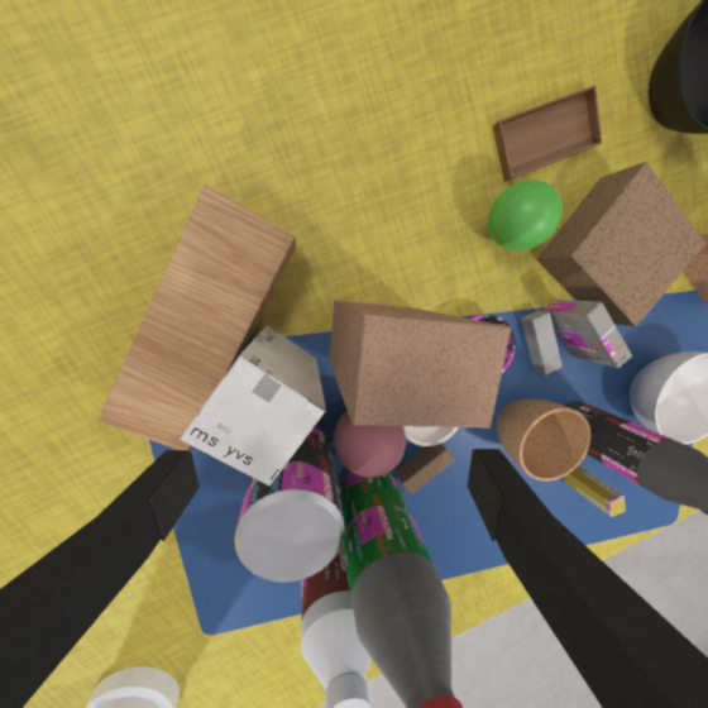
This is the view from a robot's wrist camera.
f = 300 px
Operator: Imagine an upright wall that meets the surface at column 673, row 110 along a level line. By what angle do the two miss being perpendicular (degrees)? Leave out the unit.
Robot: 68
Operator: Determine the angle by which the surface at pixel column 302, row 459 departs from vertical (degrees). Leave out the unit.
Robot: 0
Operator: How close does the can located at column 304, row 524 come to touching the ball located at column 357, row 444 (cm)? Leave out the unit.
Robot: 0.6
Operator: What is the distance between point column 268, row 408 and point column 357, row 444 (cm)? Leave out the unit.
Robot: 11.0
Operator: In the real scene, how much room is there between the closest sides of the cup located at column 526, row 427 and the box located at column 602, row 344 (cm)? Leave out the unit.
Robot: 5.5
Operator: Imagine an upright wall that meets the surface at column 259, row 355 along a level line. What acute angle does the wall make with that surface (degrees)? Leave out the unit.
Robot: 0
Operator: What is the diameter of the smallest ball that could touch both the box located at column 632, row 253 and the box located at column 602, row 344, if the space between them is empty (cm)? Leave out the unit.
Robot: 1.4
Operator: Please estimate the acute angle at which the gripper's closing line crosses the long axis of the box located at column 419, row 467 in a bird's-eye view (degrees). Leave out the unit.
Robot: 37
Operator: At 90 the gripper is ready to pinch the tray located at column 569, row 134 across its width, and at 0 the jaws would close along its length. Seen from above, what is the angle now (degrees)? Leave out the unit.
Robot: 20
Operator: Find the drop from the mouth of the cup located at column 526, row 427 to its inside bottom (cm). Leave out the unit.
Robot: 4.9
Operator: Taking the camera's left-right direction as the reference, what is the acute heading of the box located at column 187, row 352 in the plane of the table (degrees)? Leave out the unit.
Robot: 61
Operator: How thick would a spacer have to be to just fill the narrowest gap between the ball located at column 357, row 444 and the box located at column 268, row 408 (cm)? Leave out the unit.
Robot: 4.7
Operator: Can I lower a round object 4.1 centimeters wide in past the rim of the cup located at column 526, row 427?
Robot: yep
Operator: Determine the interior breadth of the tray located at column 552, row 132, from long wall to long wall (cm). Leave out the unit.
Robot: 4.4
